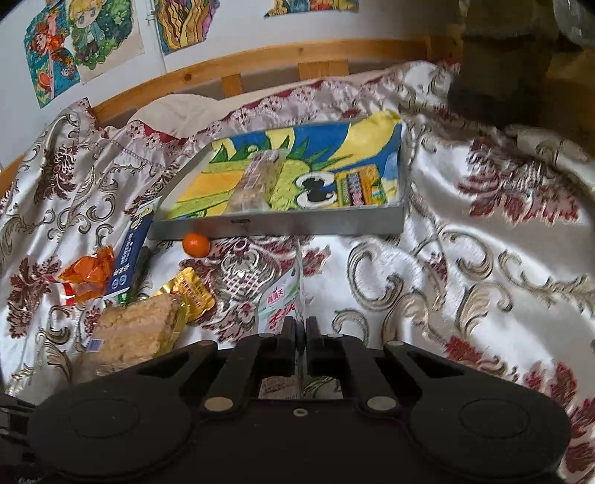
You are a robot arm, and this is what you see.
distance from camera to the wooden bed rail @ <230, 65> = 54.0 cm.
range the pale wall @ <230, 26> to the wooden bed rail @ <230, 65> = 12.9 cm.
depth difference (the white satin bedspread @ <465, 260> farther than the spot at pixel <528, 342>) = 7.6 cm.
sensor-to-pale wall @ <230, 26> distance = 51.0 cm.
